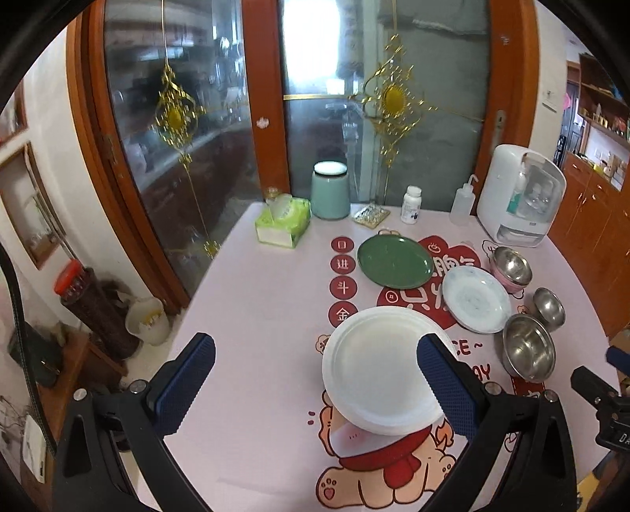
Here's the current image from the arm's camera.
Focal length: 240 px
Question: dist the pink bowl near 512,270 to the white pill bottle near 412,205?
A) 320 mm
B) 213 mm
C) 481 mm
Answer: A)

Question: Checking: how far is point 404,448 from the white-and-blue patterned plate near 477,299?
A) 341 mm
B) 160 mm
Answer: A)

Question: Depth estimate for the squeeze bottle near 463,205, please.
A) 980 mm
B) 598 mm
C) 364 mm
Answer: B)

Question: does the white pill bottle near 412,205 exceed 800 mm in distance from the camera
A) No
B) Yes
Answer: A)

Question: From the camera, how far is the green tissue pack near 282,224?
A) 552 mm
B) 251 mm
Answer: A)

Question: How far is the squeeze bottle near 463,205 away from the green tissue pack near 282,224?
A) 521 mm
B) 878 mm
Answer: A)

